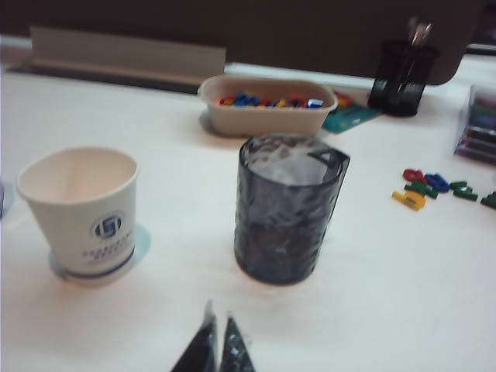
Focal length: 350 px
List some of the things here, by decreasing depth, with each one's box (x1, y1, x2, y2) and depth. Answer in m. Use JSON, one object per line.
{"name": "black mesh pen holder", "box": [368, 41, 439, 116], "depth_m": 0.555}
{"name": "teal card", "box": [322, 103, 381, 133], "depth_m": 0.545}
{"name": "red plastic clip", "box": [259, 98, 274, 106], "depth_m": 0.525}
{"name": "blue plastic clip", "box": [306, 98, 323, 108], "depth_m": 0.501}
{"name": "clear plastic box", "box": [454, 86, 496, 165], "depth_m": 0.469}
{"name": "beige plastic container", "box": [198, 75, 338, 136], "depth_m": 0.455}
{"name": "red plastic clip", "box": [403, 168, 428, 185], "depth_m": 0.427}
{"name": "blue plastic clip", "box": [425, 174, 450, 193], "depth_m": 0.414}
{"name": "green plastic clip", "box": [404, 184, 426, 196], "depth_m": 0.398}
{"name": "green plastic clip", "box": [453, 190, 478, 202], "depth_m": 0.398}
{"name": "green plastic clip", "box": [411, 180, 439, 199], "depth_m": 0.398}
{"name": "yellow plastic clip", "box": [392, 191, 425, 211], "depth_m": 0.378}
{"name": "dark translucent cup", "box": [234, 133, 350, 284], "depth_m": 0.225}
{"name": "white paper cup", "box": [17, 147, 138, 284], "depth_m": 0.225}

